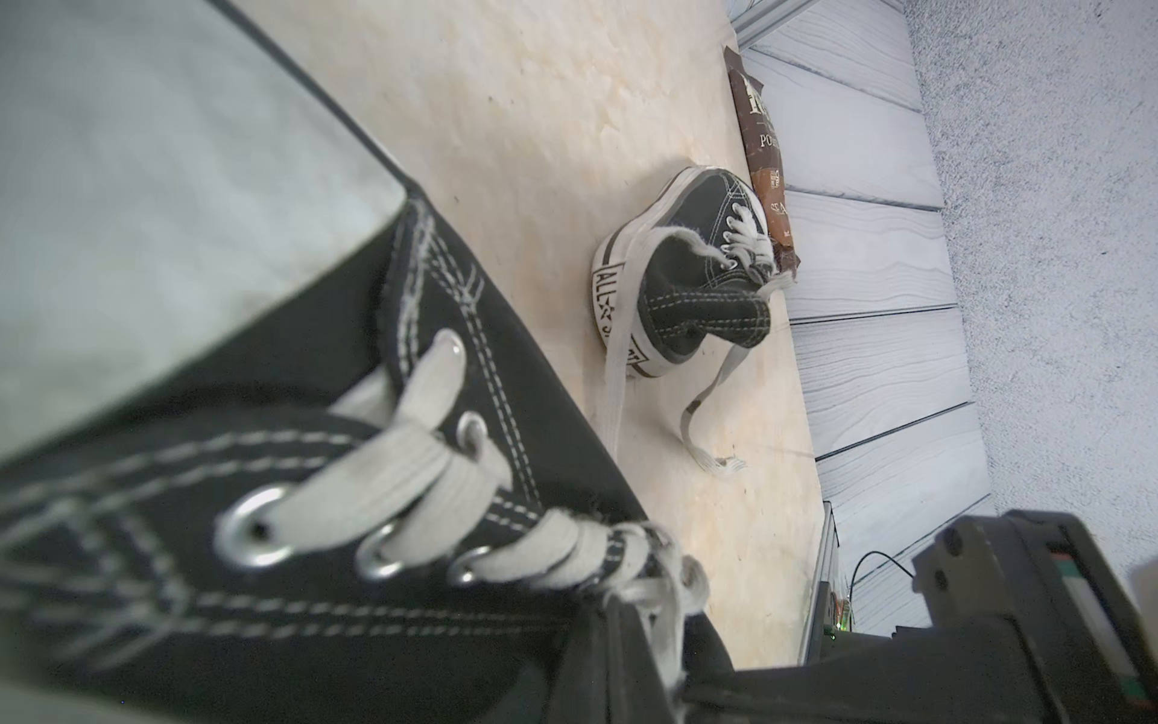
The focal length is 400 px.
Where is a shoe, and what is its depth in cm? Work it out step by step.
Position in the image: (685, 260)
Endpoints: (592, 300), (770, 329)
Apparent span = √((770 - 592)² + (329 - 300)²) = 180 px
Real span ≈ 7.0 cm
Distance = focal length · real span / apparent span = 400 · 7.0 / 180 = 15.6 cm
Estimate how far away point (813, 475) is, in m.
0.586
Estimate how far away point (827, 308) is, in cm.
63.6
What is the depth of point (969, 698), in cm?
8.7
